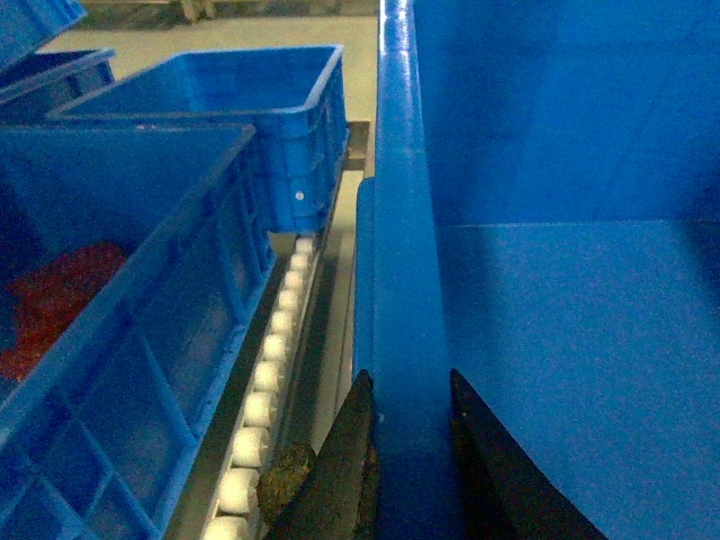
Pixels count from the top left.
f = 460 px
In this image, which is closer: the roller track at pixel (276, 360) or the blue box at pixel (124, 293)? the blue box
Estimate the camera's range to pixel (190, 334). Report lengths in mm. 351 millimetres
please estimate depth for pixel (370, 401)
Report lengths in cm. 8.2 centimetres
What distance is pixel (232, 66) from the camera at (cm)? 85.4 centimetres
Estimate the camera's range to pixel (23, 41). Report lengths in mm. 704 millimetres
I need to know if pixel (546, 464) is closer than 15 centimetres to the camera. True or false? false
